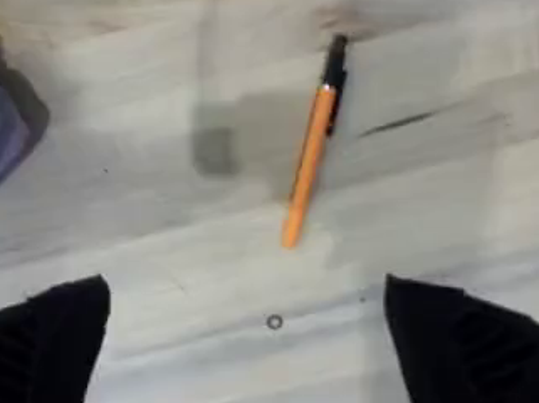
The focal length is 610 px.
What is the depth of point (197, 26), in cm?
39.4
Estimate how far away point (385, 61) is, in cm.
39.7
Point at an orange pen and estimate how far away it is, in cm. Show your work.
Pixel: (329, 91)
Opposite edges: (287, 247), (344, 35)
Apparent size = sqrt((344 - 287)^2 + (247 - 35)^2) = 220 px
Real size: about 14.4 cm
Distance from the camera = focal length * real size / apparent size = 610 * 14.4 / 220 = 39.9 cm
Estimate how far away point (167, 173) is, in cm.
42.3
